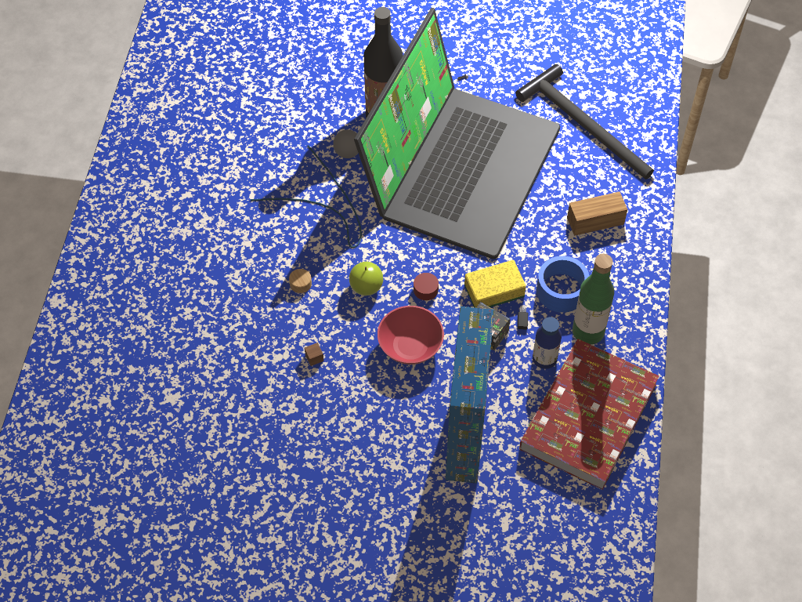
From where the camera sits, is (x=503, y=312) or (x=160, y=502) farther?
(x=503, y=312)

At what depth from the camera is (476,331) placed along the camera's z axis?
2.216 meters

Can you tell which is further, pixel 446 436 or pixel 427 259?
pixel 427 259

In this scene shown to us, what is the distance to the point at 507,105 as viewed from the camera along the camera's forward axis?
282.3 centimetres

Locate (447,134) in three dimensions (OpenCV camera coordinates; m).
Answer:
(0.094, -0.334, 2.767)

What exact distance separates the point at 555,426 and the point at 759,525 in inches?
41.94

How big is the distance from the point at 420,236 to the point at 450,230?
0.192 ft

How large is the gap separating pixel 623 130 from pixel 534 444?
0.752 meters

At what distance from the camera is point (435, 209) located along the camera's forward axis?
2.668 metres

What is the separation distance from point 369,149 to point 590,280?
0.482 meters

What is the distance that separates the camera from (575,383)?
8.009 ft

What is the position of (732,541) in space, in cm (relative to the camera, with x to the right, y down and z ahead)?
(77.5, 56.1, 321.9)

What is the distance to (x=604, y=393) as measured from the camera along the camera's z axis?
7.975 ft

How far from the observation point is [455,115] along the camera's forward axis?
2.792 meters

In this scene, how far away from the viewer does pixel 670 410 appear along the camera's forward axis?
340.1 cm

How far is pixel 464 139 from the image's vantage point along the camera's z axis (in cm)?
276.0

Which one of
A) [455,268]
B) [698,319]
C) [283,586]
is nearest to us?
[283,586]
